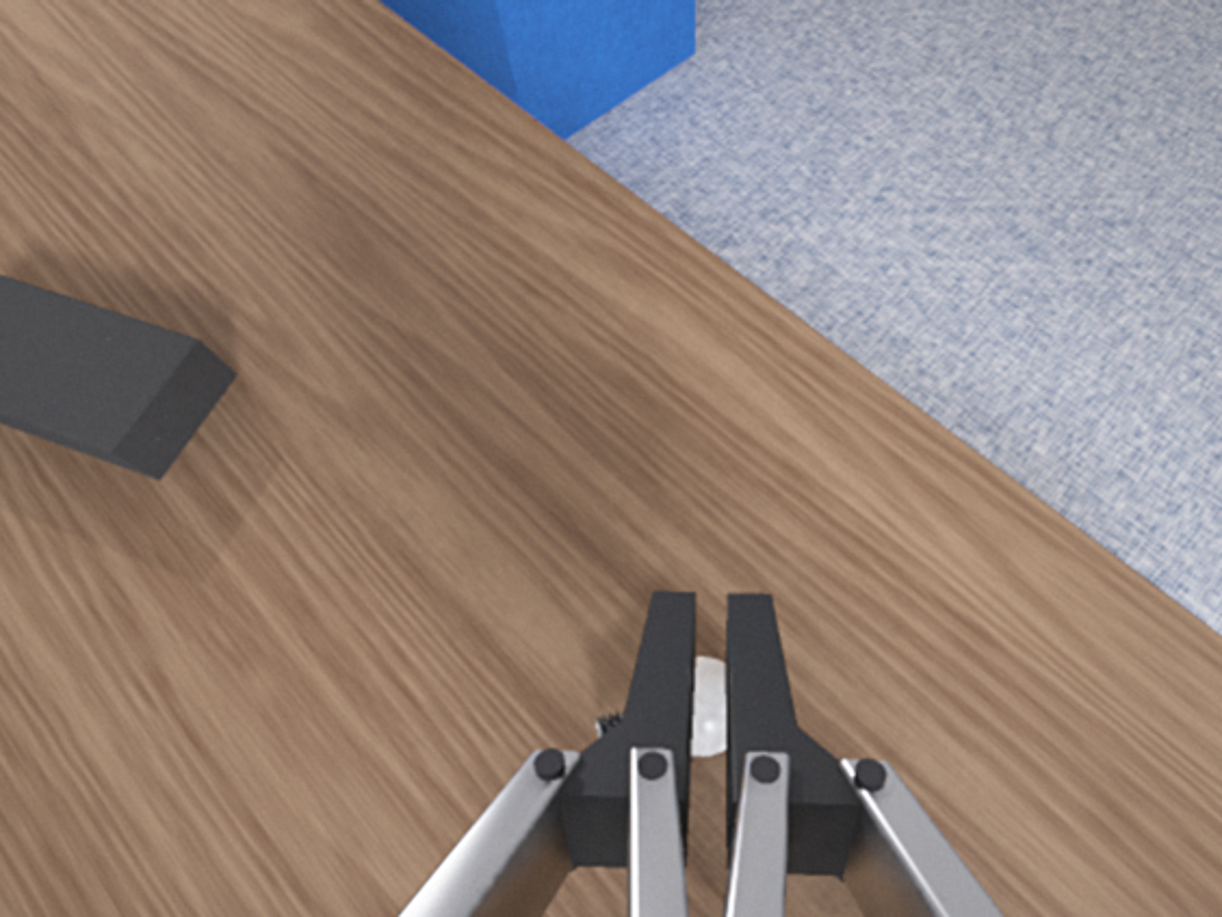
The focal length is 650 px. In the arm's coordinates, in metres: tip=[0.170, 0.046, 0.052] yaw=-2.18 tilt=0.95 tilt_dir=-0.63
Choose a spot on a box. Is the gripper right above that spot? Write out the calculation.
Box: pixel (102, 378)
Where the gripper would land if lowered vertically: (704, 664)
Error right in the picture ≈ -0.179 m
Error up in the picture ≈ 0.074 m
Picture right, in the arm's axes = (cos(yaw), sin(yaw)) = (cos(-2.18), sin(-2.18)) = (-0.572, -0.820)
Picture up, in the arm's axes = (-sin(yaw), cos(yaw)) = (0.820, -0.572)
Move = error right × picture right + error up × picture up = -0.179 × (-0.572, -0.820) + 0.074 × (0.820, -0.572) = (0.163, 0.104) m
New position = tip + move = (0.170, 0.046) + (0.163, 0.104) = (0.333, 0.150) m
Length of the move = √(0.163² + 0.104²) = 0.193 m
Lined up (within 0.02 m)? 0.193 ≥ 0.02, so no
